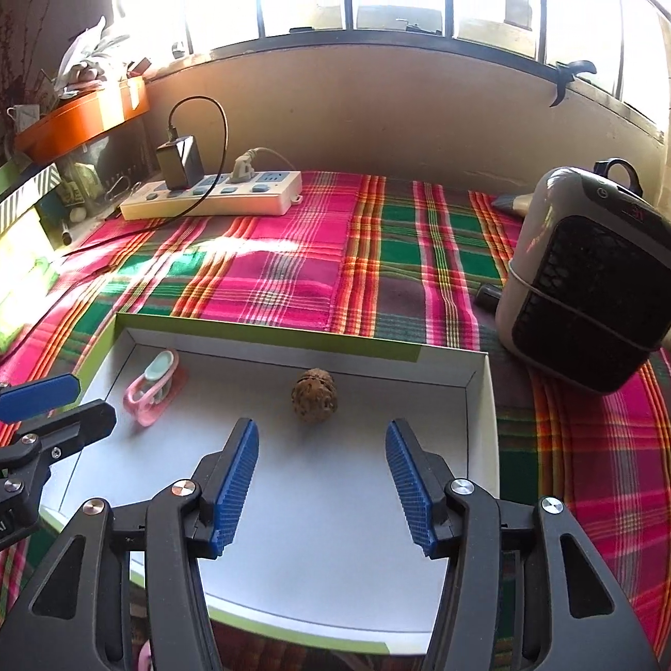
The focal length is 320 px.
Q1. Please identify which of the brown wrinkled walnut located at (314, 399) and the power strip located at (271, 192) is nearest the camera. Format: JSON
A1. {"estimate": "brown wrinkled walnut"}

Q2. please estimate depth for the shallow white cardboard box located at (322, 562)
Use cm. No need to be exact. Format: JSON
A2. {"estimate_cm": 12}

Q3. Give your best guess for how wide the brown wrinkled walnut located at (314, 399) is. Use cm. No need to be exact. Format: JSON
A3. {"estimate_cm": 2}

